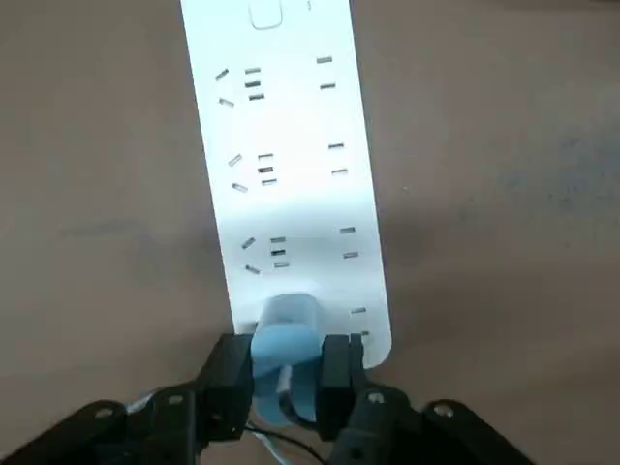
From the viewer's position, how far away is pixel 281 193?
7.36 inches

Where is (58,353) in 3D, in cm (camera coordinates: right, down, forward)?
(-15.0, 6.9, 21.9)

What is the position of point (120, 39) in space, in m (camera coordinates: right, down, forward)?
(-0.104, -0.107, 0.201)

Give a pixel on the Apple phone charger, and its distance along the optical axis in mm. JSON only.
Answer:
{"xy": [282, 342], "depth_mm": 139}

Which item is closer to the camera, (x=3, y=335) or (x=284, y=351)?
(x=284, y=351)

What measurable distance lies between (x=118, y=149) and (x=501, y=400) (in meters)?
0.266

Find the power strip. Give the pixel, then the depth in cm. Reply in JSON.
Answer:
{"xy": [286, 156], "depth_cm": 18.5}

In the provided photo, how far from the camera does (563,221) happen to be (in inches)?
8.35

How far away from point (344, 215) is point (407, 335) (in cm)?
8.5

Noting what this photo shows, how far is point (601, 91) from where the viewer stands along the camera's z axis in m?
0.205

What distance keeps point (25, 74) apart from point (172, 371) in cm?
18.5

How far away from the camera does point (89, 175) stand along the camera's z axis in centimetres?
20.8

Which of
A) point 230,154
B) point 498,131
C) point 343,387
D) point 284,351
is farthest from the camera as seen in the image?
point 498,131

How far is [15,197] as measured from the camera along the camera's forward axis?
20.9 cm

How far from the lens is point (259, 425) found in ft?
0.735

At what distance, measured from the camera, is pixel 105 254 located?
8.37 inches

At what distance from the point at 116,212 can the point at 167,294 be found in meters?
0.054

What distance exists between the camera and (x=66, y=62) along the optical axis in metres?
0.202

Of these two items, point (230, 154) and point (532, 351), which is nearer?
point (230, 154)
